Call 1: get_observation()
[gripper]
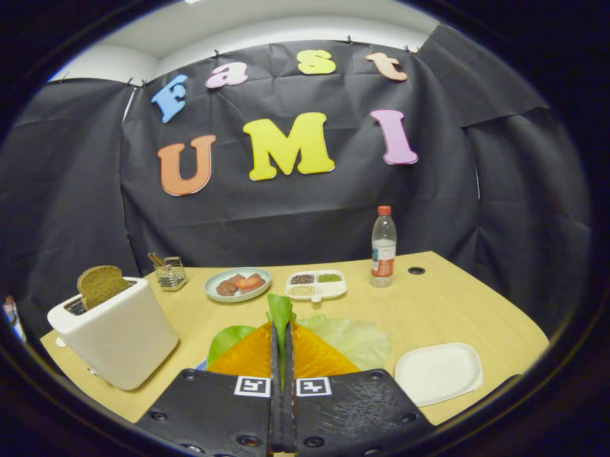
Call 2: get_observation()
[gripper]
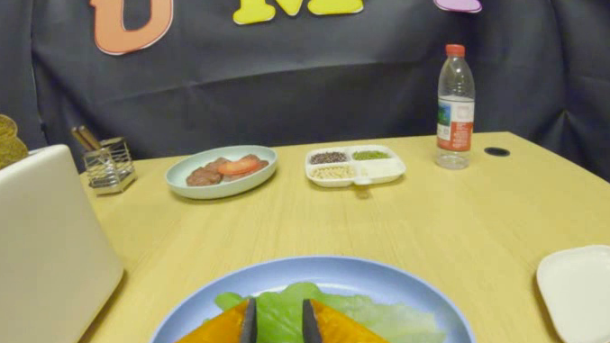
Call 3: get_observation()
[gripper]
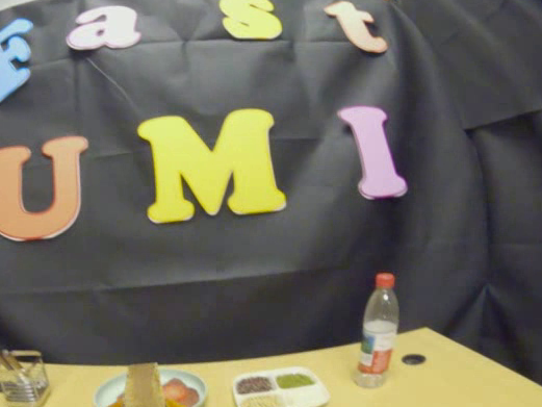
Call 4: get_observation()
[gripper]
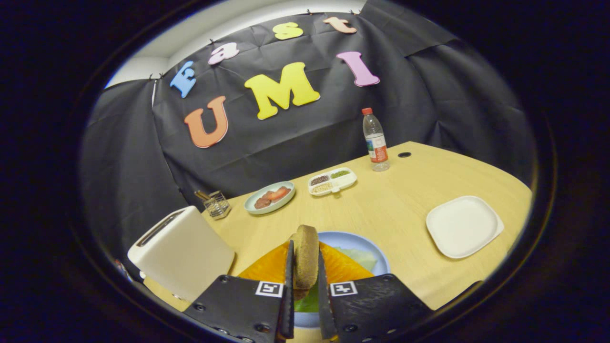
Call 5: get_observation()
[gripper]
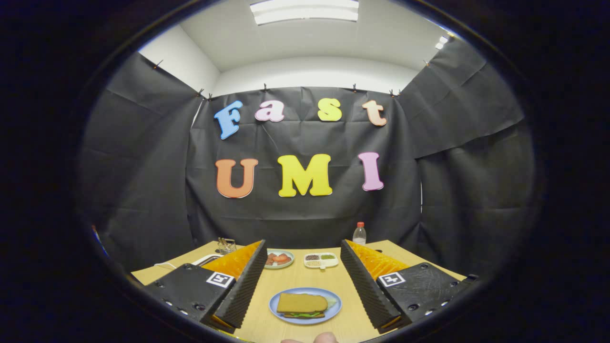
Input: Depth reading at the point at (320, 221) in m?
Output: about 0.942 meters
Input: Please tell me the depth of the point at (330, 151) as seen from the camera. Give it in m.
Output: about 1.041 meters
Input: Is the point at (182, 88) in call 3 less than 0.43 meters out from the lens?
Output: no
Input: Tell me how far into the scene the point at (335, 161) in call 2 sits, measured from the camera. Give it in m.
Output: about 0.502 meters
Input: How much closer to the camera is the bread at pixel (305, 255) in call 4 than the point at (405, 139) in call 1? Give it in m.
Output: 0.634 meters
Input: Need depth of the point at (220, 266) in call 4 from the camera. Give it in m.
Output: about 0.207 meters
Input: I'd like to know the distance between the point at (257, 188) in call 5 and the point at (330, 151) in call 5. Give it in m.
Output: about 0.567 meters
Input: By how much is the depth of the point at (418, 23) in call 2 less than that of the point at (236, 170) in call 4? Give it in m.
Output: 0.141 meters
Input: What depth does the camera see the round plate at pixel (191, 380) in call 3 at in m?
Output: about 0.524 meters
